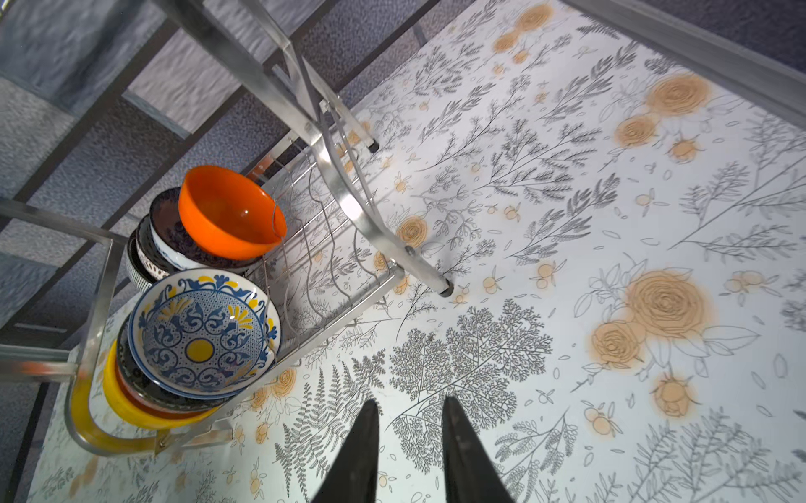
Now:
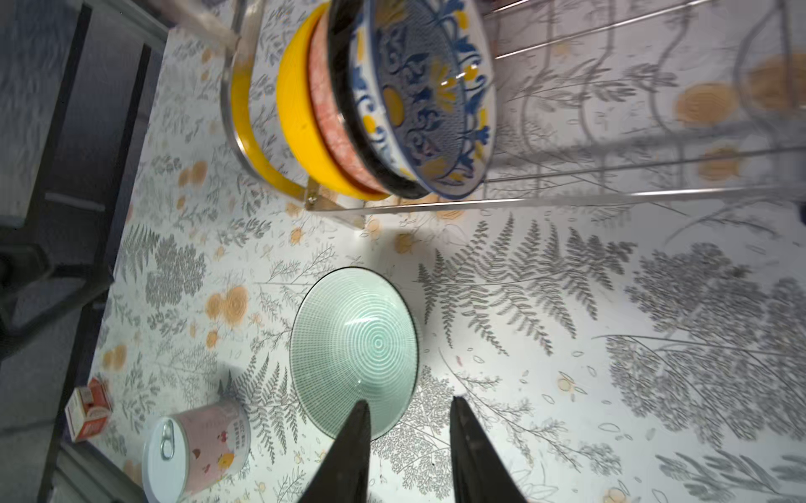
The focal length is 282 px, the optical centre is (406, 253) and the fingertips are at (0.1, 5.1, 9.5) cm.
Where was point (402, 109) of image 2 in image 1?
[212, 346]
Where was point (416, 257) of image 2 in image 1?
[271, 440]
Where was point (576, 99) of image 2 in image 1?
[332, 281]
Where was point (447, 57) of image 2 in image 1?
[235, 302]
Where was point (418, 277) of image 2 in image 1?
[276, 456]
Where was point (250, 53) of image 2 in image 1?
[91, 369]
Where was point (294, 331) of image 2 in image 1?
out of view
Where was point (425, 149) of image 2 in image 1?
[238, 361]
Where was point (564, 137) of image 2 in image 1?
[333, 304]
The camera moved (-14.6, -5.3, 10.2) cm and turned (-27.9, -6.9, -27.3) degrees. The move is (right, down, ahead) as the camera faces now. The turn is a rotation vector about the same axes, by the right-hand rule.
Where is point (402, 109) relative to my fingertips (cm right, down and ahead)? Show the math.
Match in image 1: (212, 346)
Lens distortion: small
Corrected for the turn = (212, 346) rotated by (27.9, 6.9, 27.3) degrees = (264, 120)
Disparity in x = 264 − 402 = -138 px
Pixels from centre = 264 − 406 = -142 px
Depth = (focal length × move right − pixels from centre × move ahead) / disparity = (282 × (-14.6) − (-142) × 10.2) / (-138) = (-4117.2 − (-1448.4)) / (-138) = -2668.8 / (-138) = 19.3 cm
Right of the camera ≈ -0.3 cm
Down from the camera ≈ -9.2 cm
From the fingertips = (right, down, depth) − fingertips = (-0.3, -9.2, 19.3) − (0.1, 5.1, 9.5) = (-0.4, -14.3, 9.8) cm
If I closed now, would that point be between the fingertips? no
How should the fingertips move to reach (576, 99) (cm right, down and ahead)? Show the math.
Match in image 1: (332, 281)
Lens distortion: small
Corrected for the turn = (332, 281) rotated by (27.9, 6.9, 27.3) degrees = (391, 111)
Disparity in x = 391 − 576 = -185 px
Pixels from centre = 391 − 406 = -15 px
Depth = (focal length × move right − pixels from centre × move ahead) / disparity = (282 × (-14.6) − (-15) × 10.2) / (-185) = (-4117.2 − (-153)) / (-185) = -3964.2 / (-185) = 21.4 cm
Right of the camera ≈ 12.8 cm
Down from the camera ≈ -10.9 cm
From the fingertips = (right, down, depth) − fingertips = (12.8, -10.9, 21.4) − (0.1, 5.1, 9.5) = (12.7, -16.0, 11.9) cm
If I closed now, would that point be between the fingertips? no
